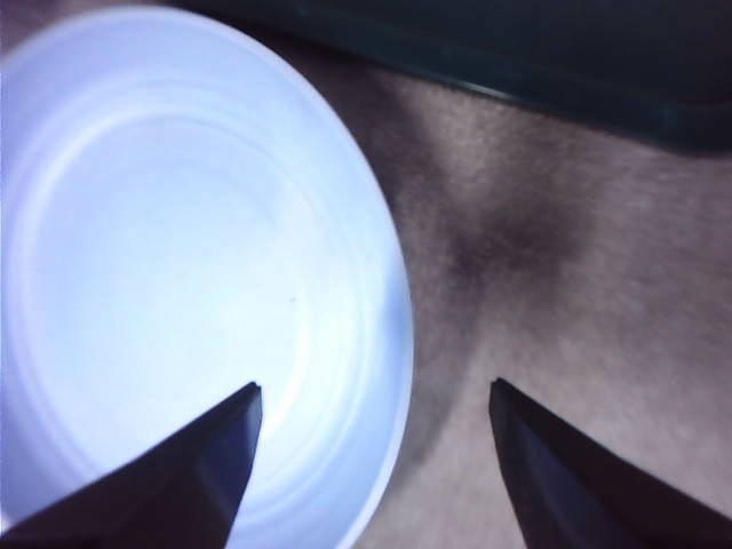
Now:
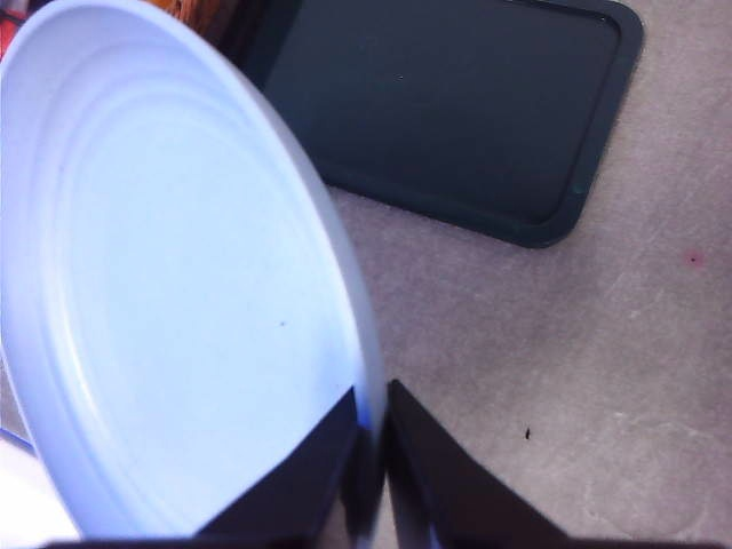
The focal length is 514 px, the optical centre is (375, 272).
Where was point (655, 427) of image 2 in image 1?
out of view
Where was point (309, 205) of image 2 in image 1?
moved
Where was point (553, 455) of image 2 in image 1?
out of view
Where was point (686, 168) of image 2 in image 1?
out of view
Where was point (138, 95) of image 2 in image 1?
out of view
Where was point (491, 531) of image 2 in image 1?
on the gripper
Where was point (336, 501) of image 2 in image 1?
on the gripper
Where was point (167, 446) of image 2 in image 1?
out of view
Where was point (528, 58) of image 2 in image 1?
out of view
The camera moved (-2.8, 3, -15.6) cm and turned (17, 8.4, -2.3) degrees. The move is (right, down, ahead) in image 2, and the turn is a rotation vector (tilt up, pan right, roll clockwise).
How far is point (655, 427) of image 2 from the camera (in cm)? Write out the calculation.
Match in image 1: out of view, so can't triangulate
Depth by eye ≈ 27.4 cm
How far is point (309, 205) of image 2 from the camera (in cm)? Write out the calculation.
Match in image 1: it moved, so can't triangulate
Depth by eye ≈ 8.5 cm
